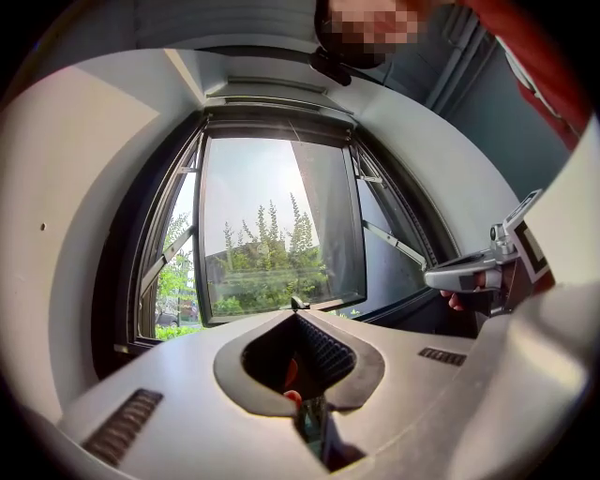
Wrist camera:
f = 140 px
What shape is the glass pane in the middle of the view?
It's roughly rectangular, with the fisheye lens bending it a bit.

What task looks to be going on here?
Possibly opening or closing a window

Point (311, 273) vs point (401, 172): is the first one nearer the camera? Answer yes or no.
No.

What's the range from the camera to point (372, 294)? I need it in cm.
About 60.0 centimeters.

From this vantage point, how far off is the spot at (281, 113)? I need it in cm.
About 47.8 centimeters.

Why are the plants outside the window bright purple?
They're green, not purple.

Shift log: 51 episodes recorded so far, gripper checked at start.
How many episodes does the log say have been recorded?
The log says 51 episodes have been recorded.

